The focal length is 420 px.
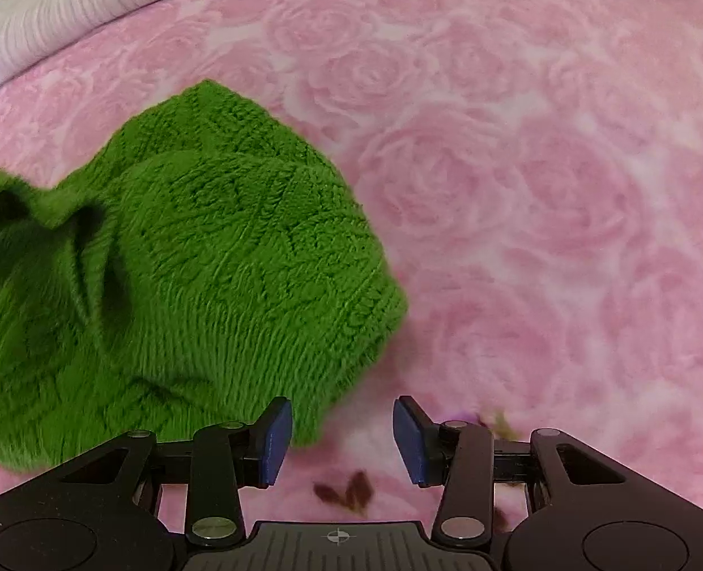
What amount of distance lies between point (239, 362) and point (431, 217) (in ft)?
0.51

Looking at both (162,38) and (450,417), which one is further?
(162,38)

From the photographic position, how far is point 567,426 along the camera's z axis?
0.20 meters

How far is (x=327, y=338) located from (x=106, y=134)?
0.39 meters

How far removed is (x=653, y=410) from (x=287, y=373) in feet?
0.68

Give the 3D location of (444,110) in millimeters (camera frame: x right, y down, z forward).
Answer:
(77, -144, 317)

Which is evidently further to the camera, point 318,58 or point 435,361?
point 318,58

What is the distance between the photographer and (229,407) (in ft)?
0.63

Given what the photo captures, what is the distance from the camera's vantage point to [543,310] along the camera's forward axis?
0.748 ft

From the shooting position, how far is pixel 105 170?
295mm

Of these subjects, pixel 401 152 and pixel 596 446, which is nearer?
pixel 596 446

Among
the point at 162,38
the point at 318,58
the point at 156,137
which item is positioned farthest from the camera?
the point at 162,38

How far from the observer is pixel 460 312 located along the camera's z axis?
0.773ft

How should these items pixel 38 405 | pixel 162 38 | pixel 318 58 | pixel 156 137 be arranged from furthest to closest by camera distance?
pixel 162 38
pixel 318 58
pixel 156 137
pixel 38 405

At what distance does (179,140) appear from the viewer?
265 millimetres

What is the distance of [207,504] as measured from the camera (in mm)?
60

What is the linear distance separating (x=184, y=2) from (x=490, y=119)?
0.51 meters

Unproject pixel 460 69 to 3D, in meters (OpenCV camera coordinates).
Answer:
(0.101, -0.197, 0.339)

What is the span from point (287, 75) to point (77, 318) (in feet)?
0.98

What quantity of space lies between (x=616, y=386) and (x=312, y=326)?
174 millimetres

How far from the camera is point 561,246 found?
0.24 meters

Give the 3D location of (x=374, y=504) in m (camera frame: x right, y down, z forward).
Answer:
(0.013, 0.112, 0.194)

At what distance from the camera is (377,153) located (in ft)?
1.00
